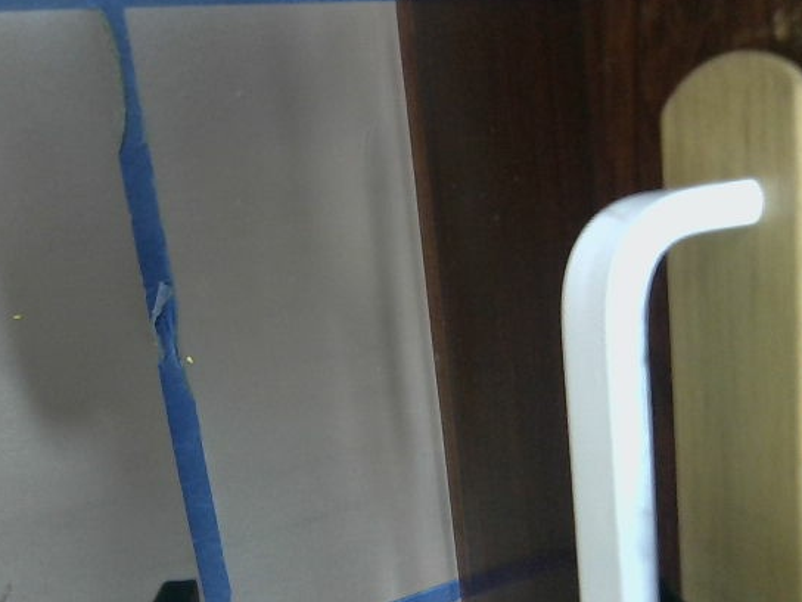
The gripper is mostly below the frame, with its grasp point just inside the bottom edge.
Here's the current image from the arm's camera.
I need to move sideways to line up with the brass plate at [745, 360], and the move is 2 in to the right.
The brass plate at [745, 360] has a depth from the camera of 5 in.
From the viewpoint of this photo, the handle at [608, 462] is 5 in away.
